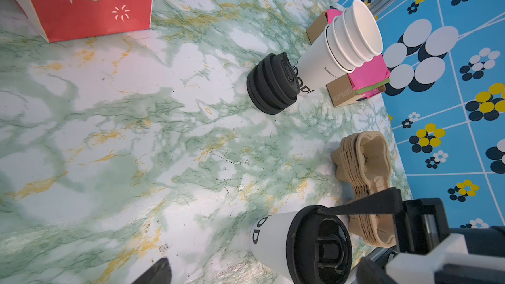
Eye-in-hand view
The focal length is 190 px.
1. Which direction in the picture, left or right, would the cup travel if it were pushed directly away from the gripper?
right
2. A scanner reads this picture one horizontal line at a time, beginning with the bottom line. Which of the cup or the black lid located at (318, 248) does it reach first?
the black lid
